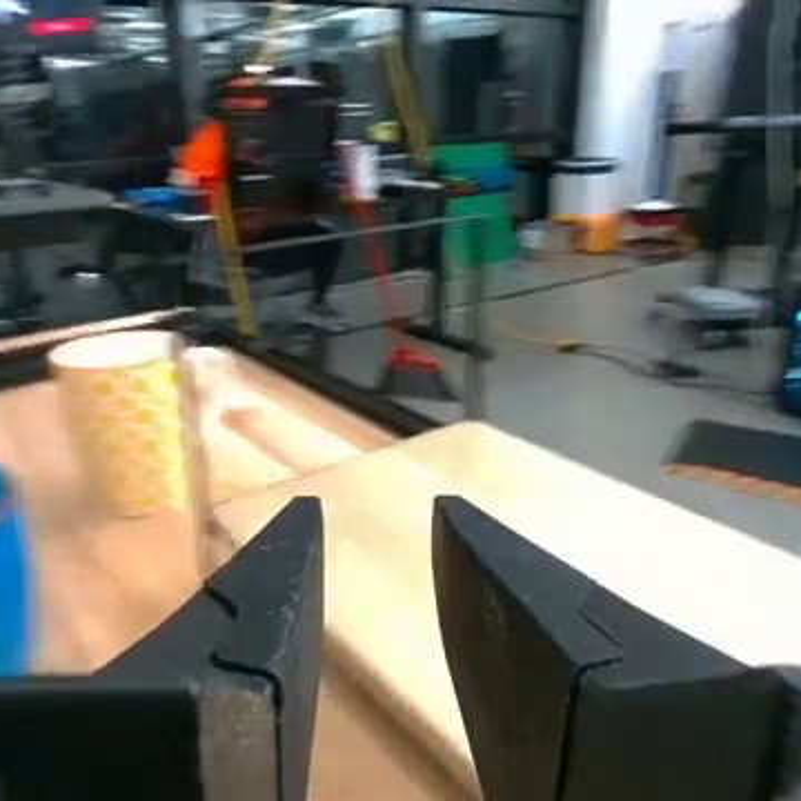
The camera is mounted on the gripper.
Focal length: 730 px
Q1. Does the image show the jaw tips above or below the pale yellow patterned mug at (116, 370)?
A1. The jaw tips appear below the pale yellow patterned mug at (116, 370) in the image.

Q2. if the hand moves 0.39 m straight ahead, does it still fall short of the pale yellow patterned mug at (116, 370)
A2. nope

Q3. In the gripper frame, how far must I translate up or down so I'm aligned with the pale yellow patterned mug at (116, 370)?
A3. Shift 0.076 m down.

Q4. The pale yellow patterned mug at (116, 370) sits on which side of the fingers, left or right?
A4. The pale yellow patterned mug at (116, 370)? left.

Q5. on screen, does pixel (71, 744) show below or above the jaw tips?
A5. In the shot, pixel (71, 744) is below the jaw tips.

